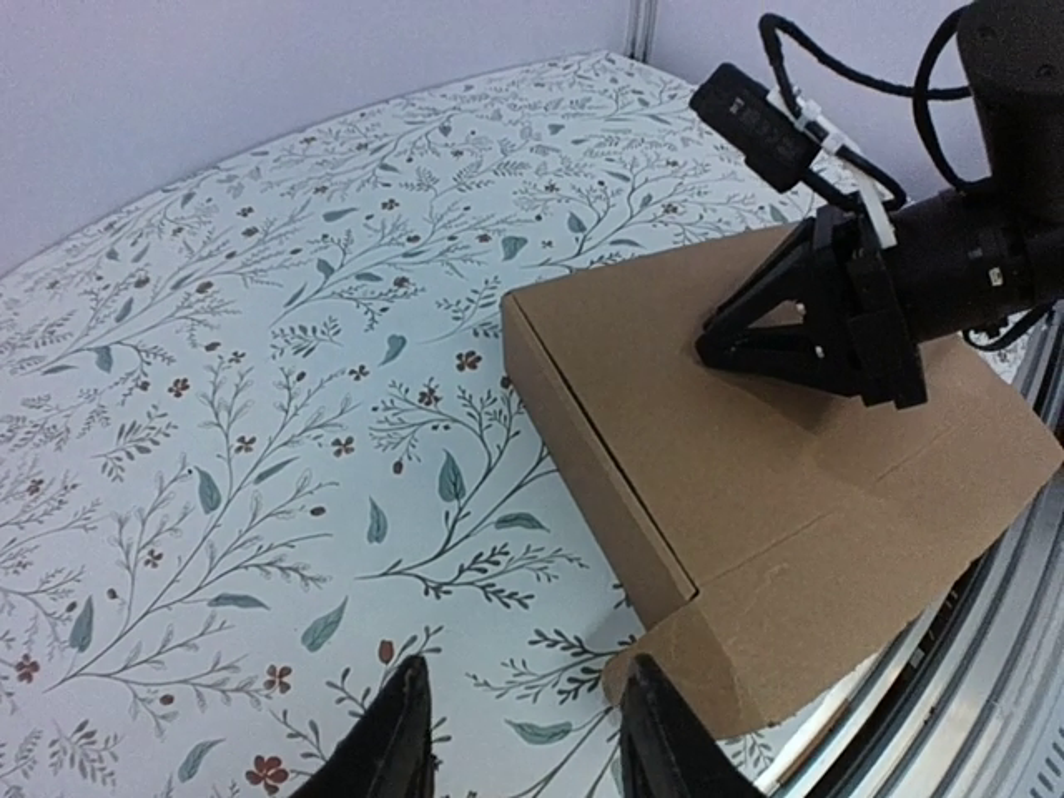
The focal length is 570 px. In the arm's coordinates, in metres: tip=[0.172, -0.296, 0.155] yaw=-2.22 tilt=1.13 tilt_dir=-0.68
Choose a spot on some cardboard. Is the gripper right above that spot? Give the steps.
Cardboard: at (777, 522)
Where the gripper would land: (511, 744)
Offset right in the picture ≈ 0.105 m
Offset up in the picture ≈ 0.075 m
Picture right, in the arm's axes = (cos(yaw), sin(yaw)) = (cos(-2.22), sin(-2.22)) = (-0.605, -0.797)
Picture up, in the arm's axes = (-sin(yaw), cos(yaw)) = (0.797, -0.605)
Move = offset right × picture right + offset up × picture up = 0.105 × (-0.605, -0.797) + 0.075 × (0.797, -0.605) = (-0.004, -0.129) m
New position = tip + move = (0.172, -0.296) + (-0.004, -0.129) = (0.168, -0.425) m
Distance to move = √((-0.004)² + (-0.129)²) = 0.129 m
Lined up (within 0.02 m)? 0.129 ≥ 0.02, so no
